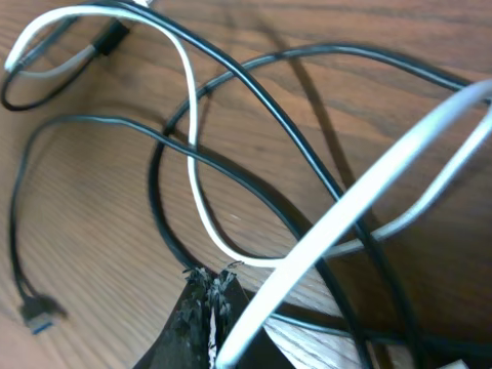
Could a parallel gripper set to 1.1 cm close around the small plug located at (40, 308)?
no
